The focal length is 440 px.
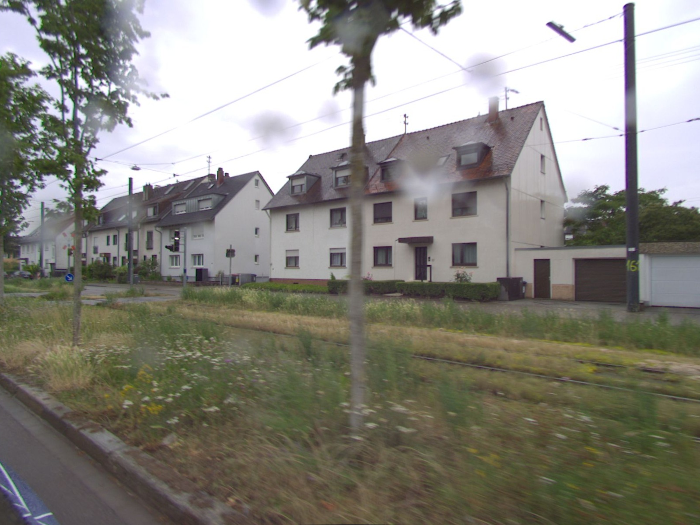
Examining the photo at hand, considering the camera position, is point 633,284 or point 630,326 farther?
point 633,284

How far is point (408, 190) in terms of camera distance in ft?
87.0

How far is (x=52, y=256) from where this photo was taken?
71.7 m

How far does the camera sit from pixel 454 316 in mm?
11672

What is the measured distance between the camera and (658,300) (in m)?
17.6

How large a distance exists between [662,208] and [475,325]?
17608 millimetres

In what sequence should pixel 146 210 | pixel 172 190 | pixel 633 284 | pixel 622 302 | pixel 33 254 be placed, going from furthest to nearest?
pixel 33 254, pixel 172 190, pixel 146 210, pixel 622 302, pixel 633 284

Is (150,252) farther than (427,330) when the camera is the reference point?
Yes

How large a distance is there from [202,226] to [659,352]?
40309 millimetres

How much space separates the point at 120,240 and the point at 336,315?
49412mm

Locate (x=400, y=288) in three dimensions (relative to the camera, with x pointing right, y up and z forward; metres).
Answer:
(2.69, -1.34, 23.25)

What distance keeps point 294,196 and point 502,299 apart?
19277mm

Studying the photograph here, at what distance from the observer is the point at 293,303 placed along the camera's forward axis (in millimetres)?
16302

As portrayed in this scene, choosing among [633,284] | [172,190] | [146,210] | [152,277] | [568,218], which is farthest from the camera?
[172,190]

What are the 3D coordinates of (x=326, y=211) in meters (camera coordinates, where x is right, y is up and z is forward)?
(-1.68, 3.62, 31.59)

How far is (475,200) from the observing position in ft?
79.4

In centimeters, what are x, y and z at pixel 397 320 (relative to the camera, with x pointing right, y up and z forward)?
(137, -160, 1248)

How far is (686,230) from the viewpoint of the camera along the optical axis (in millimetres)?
21452

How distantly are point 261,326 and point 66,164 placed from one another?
6256mm

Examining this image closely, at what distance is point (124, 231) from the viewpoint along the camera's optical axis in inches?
2138

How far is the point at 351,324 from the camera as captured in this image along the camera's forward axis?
39.6ft

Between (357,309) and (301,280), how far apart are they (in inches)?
742

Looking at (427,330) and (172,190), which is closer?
(427,330)
